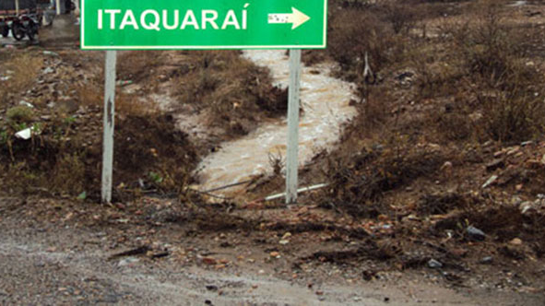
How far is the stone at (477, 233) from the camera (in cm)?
447.7
